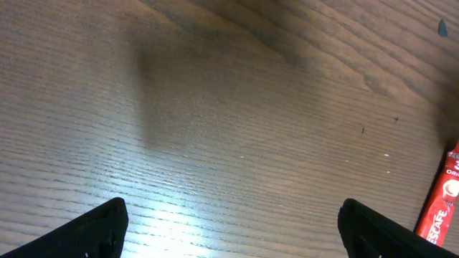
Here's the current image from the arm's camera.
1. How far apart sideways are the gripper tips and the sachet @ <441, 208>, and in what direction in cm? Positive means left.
-22.3
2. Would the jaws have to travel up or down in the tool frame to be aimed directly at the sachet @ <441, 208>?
down
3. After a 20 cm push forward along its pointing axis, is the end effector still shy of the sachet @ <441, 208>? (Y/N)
N
